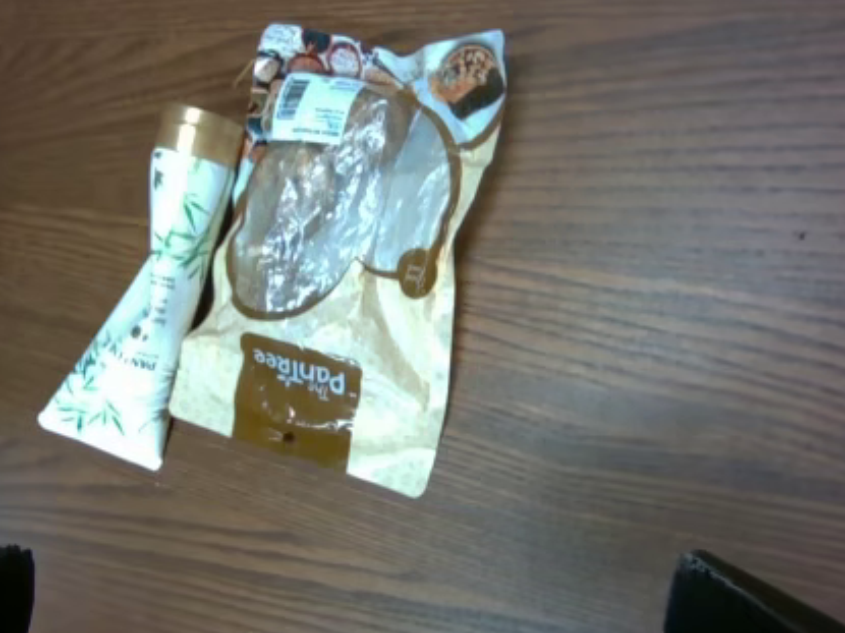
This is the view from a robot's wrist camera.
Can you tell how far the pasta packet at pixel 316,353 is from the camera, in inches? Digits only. 13.5
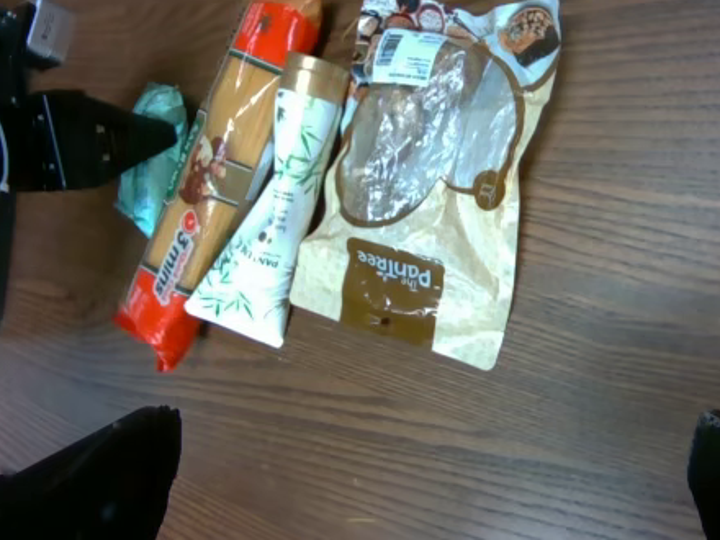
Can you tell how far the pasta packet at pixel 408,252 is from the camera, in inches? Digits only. 13.5
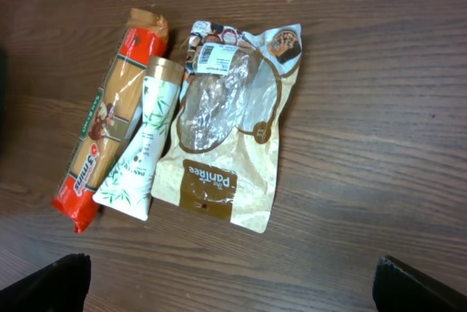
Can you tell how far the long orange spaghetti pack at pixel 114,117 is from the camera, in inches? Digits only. 14.0
